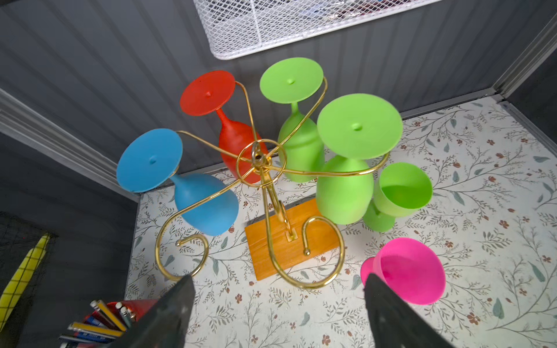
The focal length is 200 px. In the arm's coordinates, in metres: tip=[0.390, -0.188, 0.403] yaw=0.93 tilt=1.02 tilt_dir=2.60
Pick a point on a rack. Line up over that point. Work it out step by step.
Rack: pixel (260, 159)
Going straight down, the gripper lands at: (305, 298)
Gap right in the picture ≈ -0.026 m
Gap up in the picture ≈ 0.114 m
Picture right, in the arm's axes = (cos(yaw), sin(yaw)) = (cos(0.93), sin(0.93)) = (0.598, 0.802)
Picture up, in the arm's axes = (-sin(yaw), cos(yaw)) = (-0.802, 0.598)
Move = gap right × picture right + gap up × picture up = -0.026 × (0.598, 0.802) + 0.114 × (-0.802, 0.598) = (-0.107, 0.047) m
Goal = tip + move = (0.390, -0.188) + (-0.107, 0.047) = (0.283, -0.141) m
Distance to move = √((-0.107)² + 0.047²) = 0.117 m
Lined up before the move (within 0.02 m)? 0.117 ≥ 0.02, so no
